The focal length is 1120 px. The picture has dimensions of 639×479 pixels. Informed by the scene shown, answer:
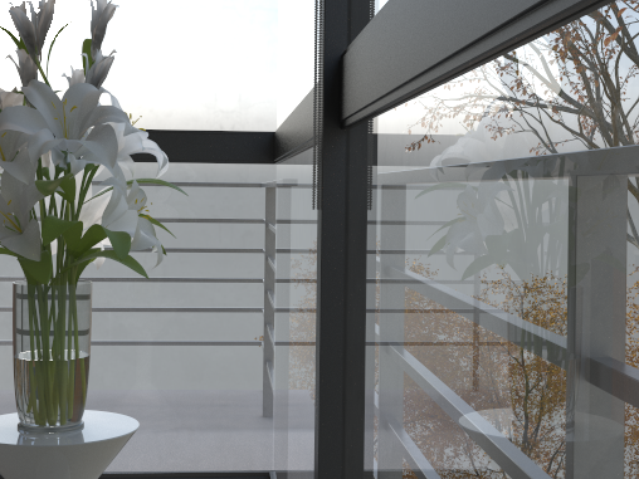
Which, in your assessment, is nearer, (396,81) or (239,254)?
(396,81)

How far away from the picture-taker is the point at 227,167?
5.67 m

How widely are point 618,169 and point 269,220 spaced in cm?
611

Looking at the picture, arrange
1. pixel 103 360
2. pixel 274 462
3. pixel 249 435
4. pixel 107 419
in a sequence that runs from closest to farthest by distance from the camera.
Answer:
1. pixel 107 419
2. pixel 274 462
3. pixel 103 360
4. pixel 249 435

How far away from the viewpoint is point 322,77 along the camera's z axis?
4.53ft

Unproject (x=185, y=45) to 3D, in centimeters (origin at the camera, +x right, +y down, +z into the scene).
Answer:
(-68, -99, 565)

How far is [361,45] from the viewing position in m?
1.15

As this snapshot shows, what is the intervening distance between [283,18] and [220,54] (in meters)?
2.04

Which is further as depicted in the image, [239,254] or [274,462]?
[239,254]

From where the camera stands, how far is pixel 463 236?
5.06ft

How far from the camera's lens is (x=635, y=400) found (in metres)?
2.86

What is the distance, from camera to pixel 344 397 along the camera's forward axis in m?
2.58

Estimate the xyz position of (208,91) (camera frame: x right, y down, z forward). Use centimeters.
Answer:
(-57, -76, 571)

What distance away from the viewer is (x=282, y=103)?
3641 millimetres

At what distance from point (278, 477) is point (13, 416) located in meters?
2.31

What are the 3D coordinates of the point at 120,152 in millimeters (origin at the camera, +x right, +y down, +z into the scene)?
(-372, -162, 2078)

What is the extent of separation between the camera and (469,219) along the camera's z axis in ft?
5.08

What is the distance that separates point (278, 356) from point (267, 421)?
14.5 feet

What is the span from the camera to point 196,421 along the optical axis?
8695 millimetres

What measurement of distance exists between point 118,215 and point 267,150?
1270mm

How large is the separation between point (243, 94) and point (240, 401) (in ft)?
12.6

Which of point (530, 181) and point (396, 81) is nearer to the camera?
point (396, 81)

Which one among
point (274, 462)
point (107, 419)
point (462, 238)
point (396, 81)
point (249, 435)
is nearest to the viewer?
point (396, 81)
